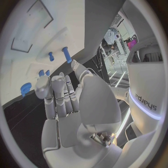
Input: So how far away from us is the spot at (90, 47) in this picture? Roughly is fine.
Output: About 10 in.
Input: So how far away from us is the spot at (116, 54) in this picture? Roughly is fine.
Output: About 95 in.
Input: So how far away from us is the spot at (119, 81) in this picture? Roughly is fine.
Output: About 129 in.
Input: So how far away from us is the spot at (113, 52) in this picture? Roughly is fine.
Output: About 98 in.
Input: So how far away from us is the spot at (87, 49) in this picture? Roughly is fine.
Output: About 11 in.
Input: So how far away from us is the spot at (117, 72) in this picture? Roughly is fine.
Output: About 140 in.
